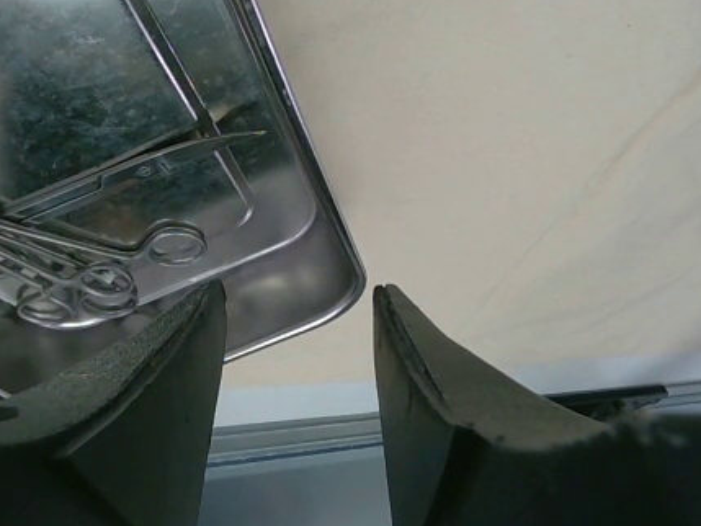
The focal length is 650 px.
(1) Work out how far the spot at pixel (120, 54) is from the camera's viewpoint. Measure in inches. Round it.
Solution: 8 inches
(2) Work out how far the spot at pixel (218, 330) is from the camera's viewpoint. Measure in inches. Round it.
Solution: 5 inches
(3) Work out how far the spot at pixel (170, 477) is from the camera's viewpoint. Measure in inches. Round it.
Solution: 4 inches
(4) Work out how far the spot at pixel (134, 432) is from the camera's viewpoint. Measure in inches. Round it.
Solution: 3 inches
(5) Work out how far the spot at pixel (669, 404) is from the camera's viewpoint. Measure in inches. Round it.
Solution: 31 inches
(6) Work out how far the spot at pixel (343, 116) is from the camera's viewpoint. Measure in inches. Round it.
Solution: 10 inches
